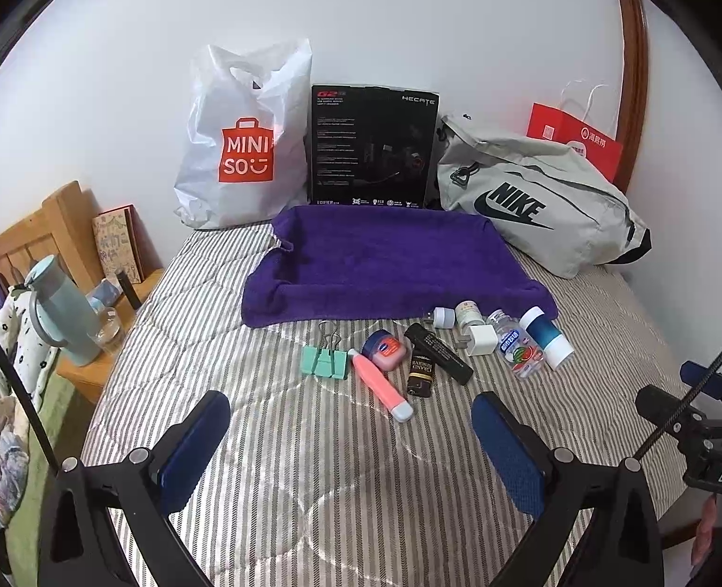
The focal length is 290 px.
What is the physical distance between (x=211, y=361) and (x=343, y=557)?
0.732ft

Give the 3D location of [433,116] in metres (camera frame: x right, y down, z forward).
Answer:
(0.124, -0.299, 0.413)

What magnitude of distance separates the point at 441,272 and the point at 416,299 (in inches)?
3.93

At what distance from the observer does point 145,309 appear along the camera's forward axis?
0.314 metres

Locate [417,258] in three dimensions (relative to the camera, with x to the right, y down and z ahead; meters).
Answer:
(0.081, -0.051, 0.411)

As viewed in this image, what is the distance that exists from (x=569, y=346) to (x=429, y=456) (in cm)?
20.2

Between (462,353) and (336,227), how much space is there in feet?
0.910

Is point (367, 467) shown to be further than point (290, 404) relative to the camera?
No

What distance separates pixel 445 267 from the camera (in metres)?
0.399

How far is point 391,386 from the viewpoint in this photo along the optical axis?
0.812 feet

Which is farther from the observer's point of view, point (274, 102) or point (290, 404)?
point (274, 102)

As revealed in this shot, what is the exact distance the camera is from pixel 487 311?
1.076 feet

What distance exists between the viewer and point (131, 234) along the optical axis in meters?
0.562

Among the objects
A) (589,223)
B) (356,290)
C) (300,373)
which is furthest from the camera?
(589,223)

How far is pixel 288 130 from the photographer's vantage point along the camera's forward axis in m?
0.376

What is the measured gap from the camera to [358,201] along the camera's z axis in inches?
20.30

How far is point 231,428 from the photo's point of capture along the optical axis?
0.700 feet

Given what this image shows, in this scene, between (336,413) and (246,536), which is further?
(336,413)

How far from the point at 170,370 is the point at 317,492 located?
0.650ft

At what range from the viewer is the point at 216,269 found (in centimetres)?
38.1

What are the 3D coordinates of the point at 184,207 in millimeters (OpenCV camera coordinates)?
(-308, -157, 424)

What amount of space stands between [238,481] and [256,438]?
0.136 ft

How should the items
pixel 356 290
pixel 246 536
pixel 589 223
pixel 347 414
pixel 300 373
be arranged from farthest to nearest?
pixel 589 223 → pixel 356 290 → pixel 300 373 → pixel 347 414 → pixel 246 536
